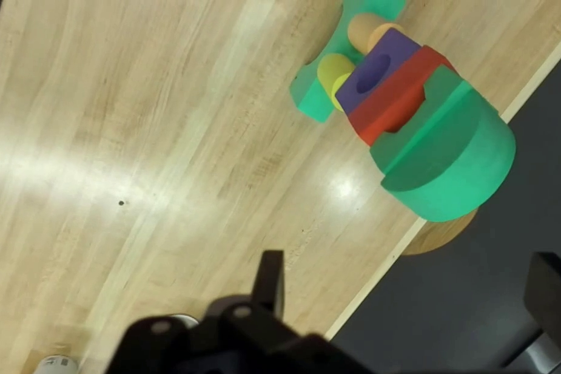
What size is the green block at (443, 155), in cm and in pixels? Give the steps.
Physical span ≈ 7.7 cm
Edge pixels: (404, 203), (488, 103)
Span in the image = √((488 − 404)² + (203 − 103)²) = 131 px
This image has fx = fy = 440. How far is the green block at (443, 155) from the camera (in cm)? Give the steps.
Depth = focal length × physical span ÷ span in the image = 440 × 7.7 ÷ 131 = 25.9 cm
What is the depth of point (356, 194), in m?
0.68
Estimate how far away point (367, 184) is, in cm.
66.9
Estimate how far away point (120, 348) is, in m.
0.10
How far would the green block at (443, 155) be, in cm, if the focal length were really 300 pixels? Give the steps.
Depth = focal length × physical span ÷ span in the image = 300 × 7.7 ÷ 131 = 17.6 cm
